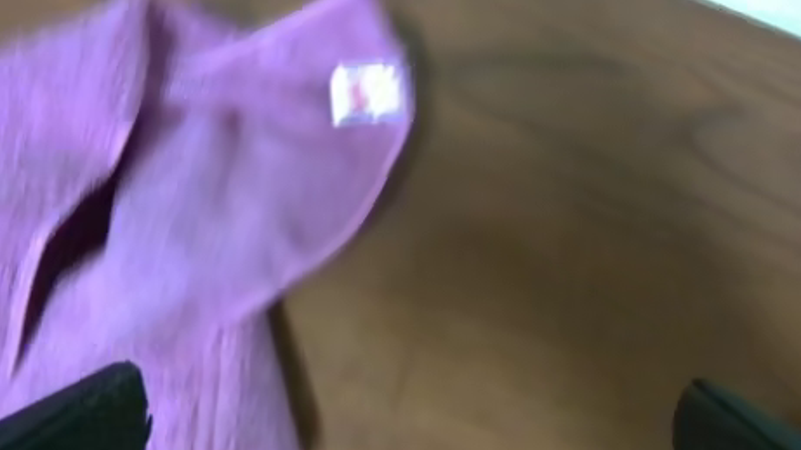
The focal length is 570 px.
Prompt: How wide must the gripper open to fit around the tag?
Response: 3.6 cm.

